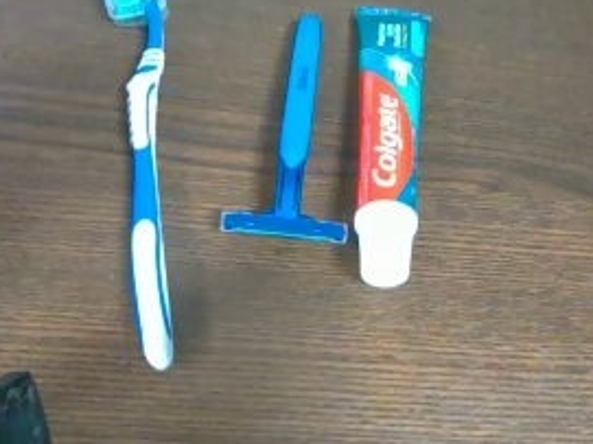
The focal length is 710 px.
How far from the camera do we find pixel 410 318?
0.243m

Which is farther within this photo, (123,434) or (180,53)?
(180,53)

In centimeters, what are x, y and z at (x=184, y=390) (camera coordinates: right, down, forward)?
(-3.2, 5.0, 22.6)

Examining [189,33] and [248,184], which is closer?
[248,184]

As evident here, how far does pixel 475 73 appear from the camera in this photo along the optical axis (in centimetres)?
31.2

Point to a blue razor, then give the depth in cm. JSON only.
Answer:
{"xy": [289, 134], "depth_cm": 26.9}

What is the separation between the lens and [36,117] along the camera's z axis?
280mm

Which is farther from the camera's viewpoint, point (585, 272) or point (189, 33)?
point (189, 33)

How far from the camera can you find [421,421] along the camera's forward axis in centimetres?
22.4

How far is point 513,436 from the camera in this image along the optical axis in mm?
222

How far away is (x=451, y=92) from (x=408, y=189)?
7.4 cm

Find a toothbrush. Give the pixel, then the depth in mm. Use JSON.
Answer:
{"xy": [147, 152], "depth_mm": 266}

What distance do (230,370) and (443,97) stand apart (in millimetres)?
149

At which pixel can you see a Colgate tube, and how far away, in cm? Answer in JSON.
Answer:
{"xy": [388, 149], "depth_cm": 26.0}

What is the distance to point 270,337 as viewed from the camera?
237 mm

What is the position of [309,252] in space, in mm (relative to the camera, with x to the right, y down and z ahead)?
(6, 10, 255)

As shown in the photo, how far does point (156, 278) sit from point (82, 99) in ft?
0.301

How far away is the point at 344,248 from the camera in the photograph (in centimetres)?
25.7

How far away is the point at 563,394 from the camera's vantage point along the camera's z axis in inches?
9.09

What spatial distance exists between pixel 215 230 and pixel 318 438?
0.080 m
